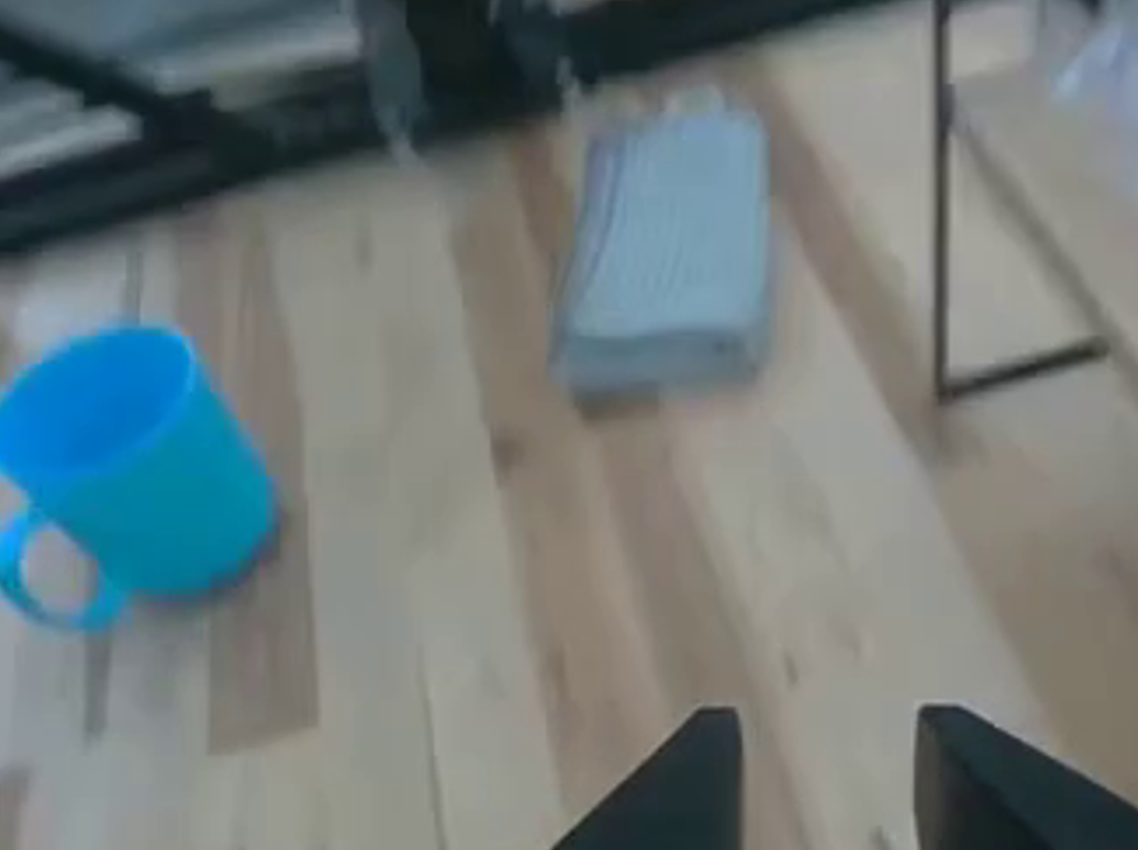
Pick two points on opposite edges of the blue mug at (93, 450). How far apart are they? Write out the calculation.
True size: about 10.9 cm
Opposite edges: (47, 358), (166, 596)
Apparent size = sqrt((166 - 47)^2 + (596 - 358)^2) = 266 px
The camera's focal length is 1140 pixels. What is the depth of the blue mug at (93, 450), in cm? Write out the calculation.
Distance = focal length * true size / apparent size = 1140 * 10.9 / 266 = 46.7 cm
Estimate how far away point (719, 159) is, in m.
0.600
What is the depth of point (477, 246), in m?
0.627
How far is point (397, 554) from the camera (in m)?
0.497
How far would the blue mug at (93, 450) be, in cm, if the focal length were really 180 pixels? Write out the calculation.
Distance = focal length * true size / apparent size = 180 * 10.9 / 266 = 7.4 cm
